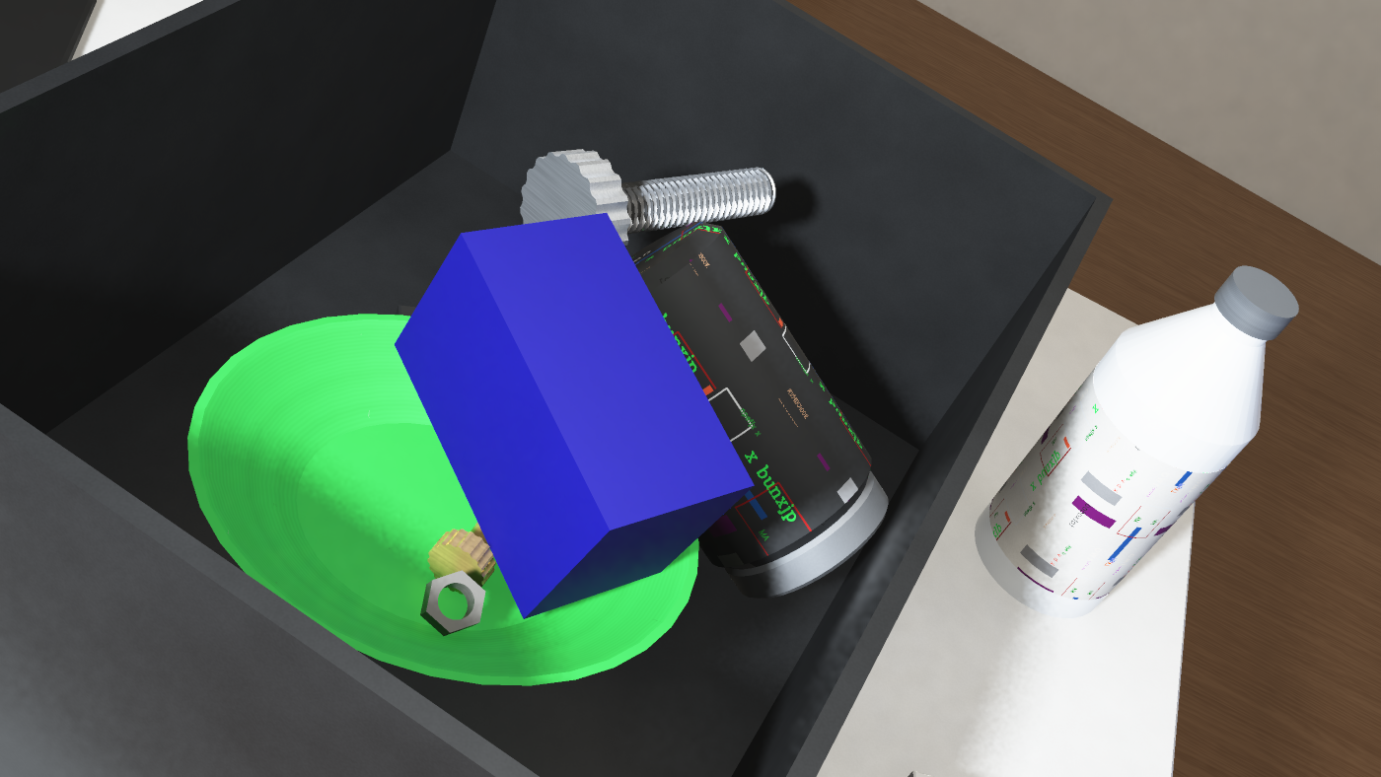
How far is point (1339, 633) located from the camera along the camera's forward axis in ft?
6.856

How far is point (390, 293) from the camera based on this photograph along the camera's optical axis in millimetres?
671

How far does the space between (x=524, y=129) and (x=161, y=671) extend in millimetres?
416

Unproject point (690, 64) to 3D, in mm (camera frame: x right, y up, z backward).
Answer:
(0, 149, -671)

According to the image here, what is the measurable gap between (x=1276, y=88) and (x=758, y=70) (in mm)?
2488

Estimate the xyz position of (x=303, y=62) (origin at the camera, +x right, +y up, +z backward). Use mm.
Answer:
(-150, 126, -564)

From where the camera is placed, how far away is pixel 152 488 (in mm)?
553

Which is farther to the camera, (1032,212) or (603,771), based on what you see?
(1032,212)

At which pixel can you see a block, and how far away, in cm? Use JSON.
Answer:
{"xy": [567, 409], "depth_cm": 40.5}

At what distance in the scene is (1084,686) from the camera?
2.167 feet

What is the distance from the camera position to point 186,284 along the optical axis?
1.917 ft

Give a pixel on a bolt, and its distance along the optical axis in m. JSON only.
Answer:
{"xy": [643, 201], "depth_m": 0.554}

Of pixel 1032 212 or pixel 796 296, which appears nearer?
pixel 1032 212

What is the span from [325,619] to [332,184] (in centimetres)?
30.7

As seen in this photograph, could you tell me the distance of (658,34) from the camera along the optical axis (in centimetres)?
67.0

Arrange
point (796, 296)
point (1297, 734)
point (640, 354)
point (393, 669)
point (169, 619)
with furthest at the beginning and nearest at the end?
1. point (1297, 734)
2. point (796, 296)
3. point (393, 669)
4. point (640, 354)
5. point (169, 619)

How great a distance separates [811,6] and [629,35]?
7.398 feet

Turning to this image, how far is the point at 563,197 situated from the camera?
1.754 ft

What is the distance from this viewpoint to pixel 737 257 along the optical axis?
55.7 centimetres
